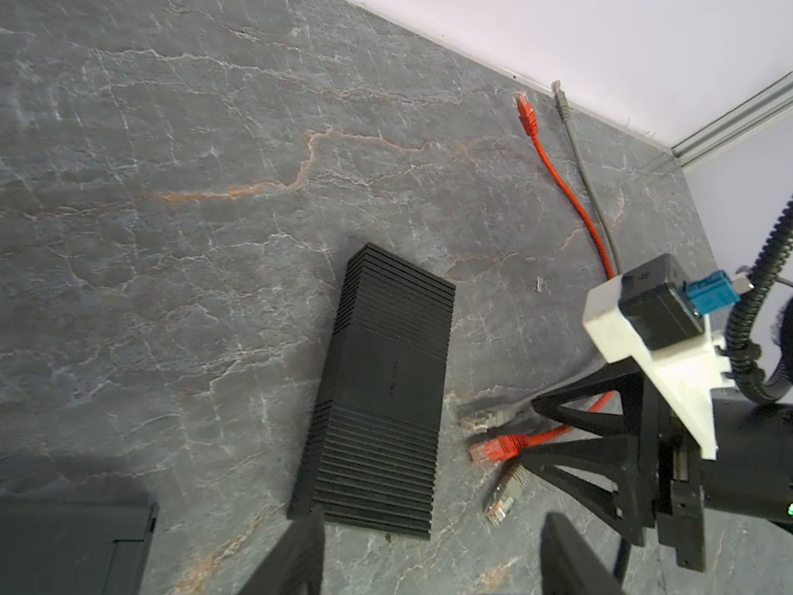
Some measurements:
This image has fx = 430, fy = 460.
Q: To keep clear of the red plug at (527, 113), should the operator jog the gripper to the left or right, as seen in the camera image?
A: left
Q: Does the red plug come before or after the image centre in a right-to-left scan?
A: before
